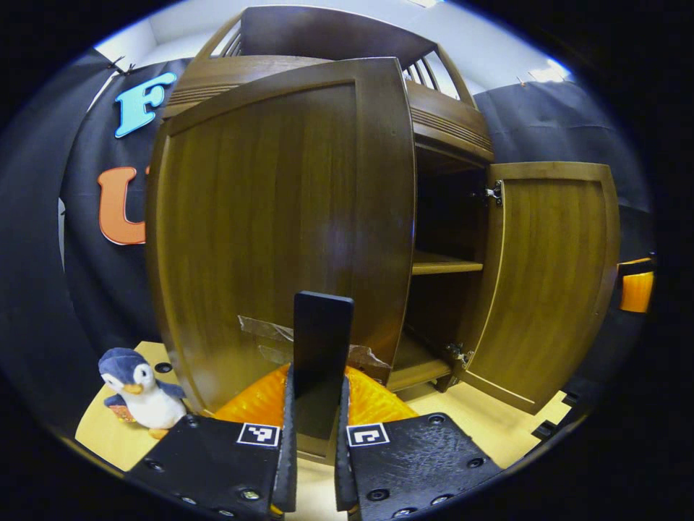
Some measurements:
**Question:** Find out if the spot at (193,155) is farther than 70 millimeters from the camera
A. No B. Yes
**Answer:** B.

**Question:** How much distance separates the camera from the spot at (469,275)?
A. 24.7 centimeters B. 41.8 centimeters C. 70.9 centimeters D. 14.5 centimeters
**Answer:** B.

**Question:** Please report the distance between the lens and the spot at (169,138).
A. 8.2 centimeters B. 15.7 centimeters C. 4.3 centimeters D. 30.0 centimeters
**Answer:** B.

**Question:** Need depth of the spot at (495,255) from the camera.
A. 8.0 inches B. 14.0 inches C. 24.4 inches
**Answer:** B.

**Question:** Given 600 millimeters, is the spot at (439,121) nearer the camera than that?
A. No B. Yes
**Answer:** B.

